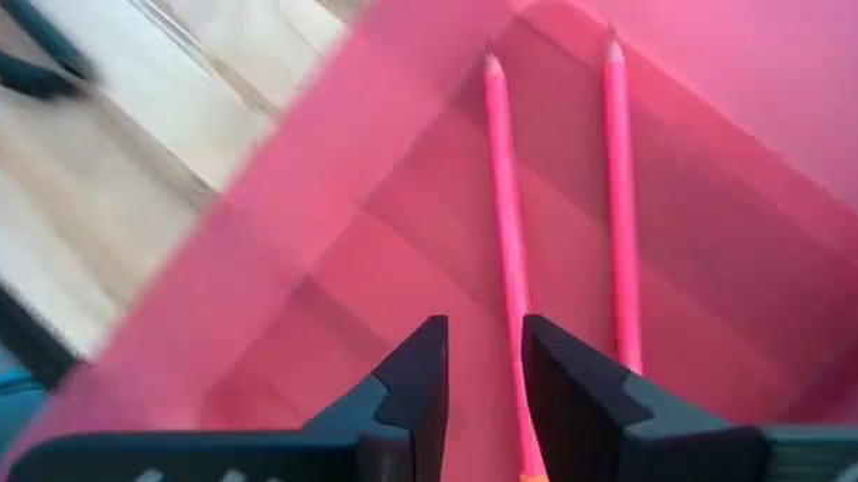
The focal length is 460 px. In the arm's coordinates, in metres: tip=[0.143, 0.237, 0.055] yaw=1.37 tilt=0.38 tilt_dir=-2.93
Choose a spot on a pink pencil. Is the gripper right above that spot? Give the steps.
Pink pencil: at (508, 242)
Going straight down, the gripper lands at: (504, 302)
Error right in the image: about 0.001 m
Error up in the image: about 0.024 m
Image right, in the arm's axes = (cos(yaw), sin(yaw)) = (cos(1.37), sin(1.37)) = (0.199, 0.980)
Image up, in the arm's axes = (-sin(yaw), cos(yaw)) = (-0.980, 0.199)
Move = error right * image right + error up * image up = 0.001 * (0.199, 0.980) + 0.024 * (-0.980, 0.199) = (-0.023, 0.006) m
Target = tip + move = (0.143, 0.237) + (-0.023, 0.006) = (0.120, 0.243) m
Length of the move = sqrt((-0.023)^2 + 0.006^2) = 0.024 m
Lined up (within 0.02 m)? 0.024 >= 0.02, so no
